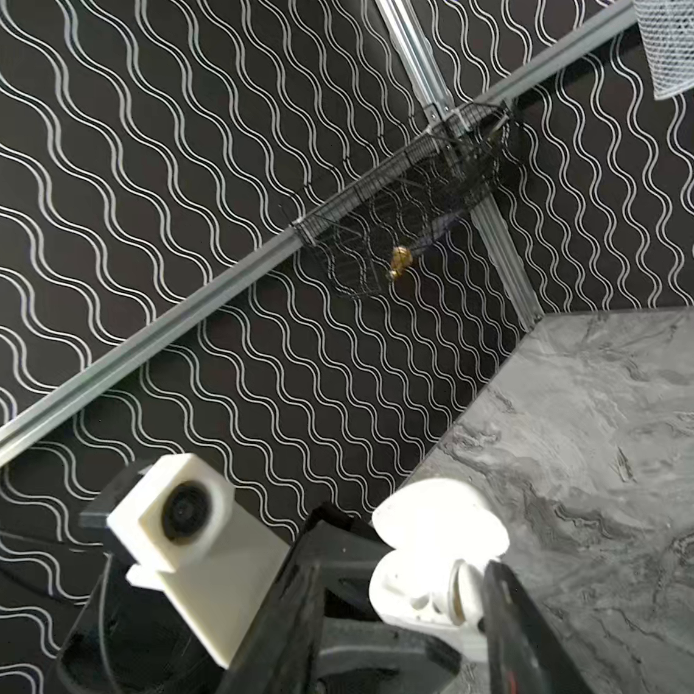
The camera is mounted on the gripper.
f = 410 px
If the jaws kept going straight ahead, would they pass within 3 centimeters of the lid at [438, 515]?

Yes

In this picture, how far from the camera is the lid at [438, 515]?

Roughly 13.1 centimeters

